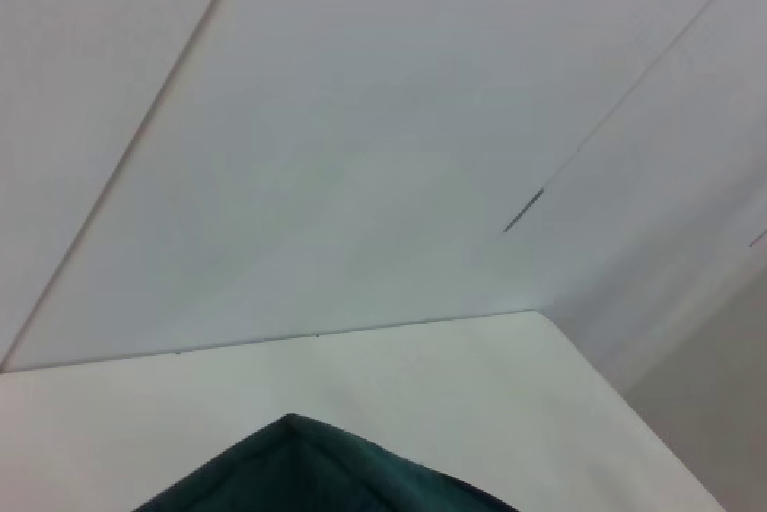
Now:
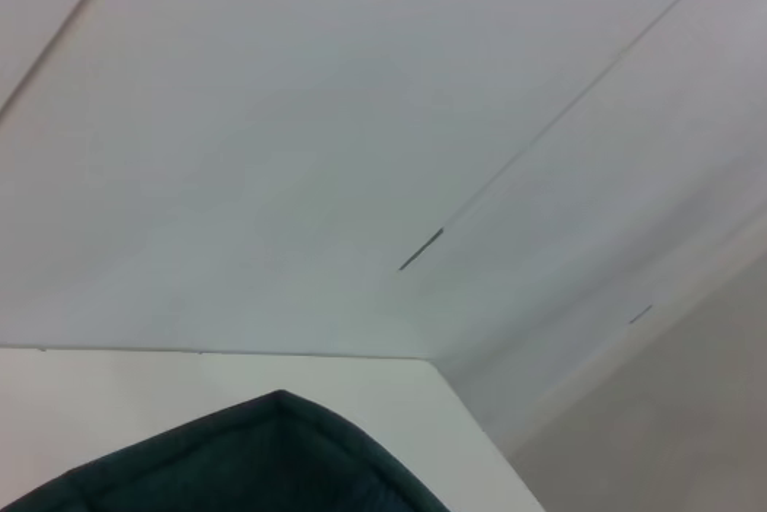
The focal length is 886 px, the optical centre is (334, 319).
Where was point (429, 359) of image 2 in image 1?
[539, 308]
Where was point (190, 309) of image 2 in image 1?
[302, 299]
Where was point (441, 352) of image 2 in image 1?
[550, 300]
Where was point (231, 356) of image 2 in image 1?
[344, 334]
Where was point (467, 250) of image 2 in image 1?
[569, 204]
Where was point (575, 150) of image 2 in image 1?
[675, 93]
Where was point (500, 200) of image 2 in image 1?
[600, 152]
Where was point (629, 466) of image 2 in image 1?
[757, 386]
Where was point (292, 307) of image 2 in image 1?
[398, 282]
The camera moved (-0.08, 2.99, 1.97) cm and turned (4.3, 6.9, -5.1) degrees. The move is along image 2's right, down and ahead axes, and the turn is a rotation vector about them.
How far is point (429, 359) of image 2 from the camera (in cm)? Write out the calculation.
In image 1: (539, 308)
Lens distortion: small
Corrected for the turn = (539, 308) rotated by (-4.3, -6.9, 5.1) degrees = (427, 387)
Shift in y = 387 - 359 = 28 px
Pixels from centre = 387 - 319 = 68 px
Depth = (focal length * move down - pixels from centre * move ahead) / shift = (886 * 2.99 - 68 * 1.97) / 28 = (2649.14 - 133.96) / 28 = 2515.18 / 28 = 89.8 cm
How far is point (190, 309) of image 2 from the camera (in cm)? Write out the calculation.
In image 1: (302, 299)
Lens distortion: small
Corrected for the turn = (302, 299) rotated by (-4.3, -6.9, 5.1) degrees = (193, 358)
Shift in y = 358 - 309 = 49 px
Pixels from centre = 358 - 319 = 39 px
Depth = (focal length * move down - pixels from centre * move ahead) / shift = (886 * 2.99 - 39 * 1.97) / 49 = (2649.14 - 76.83) / 49 = 2572.31 / 49 = 52.5 cm
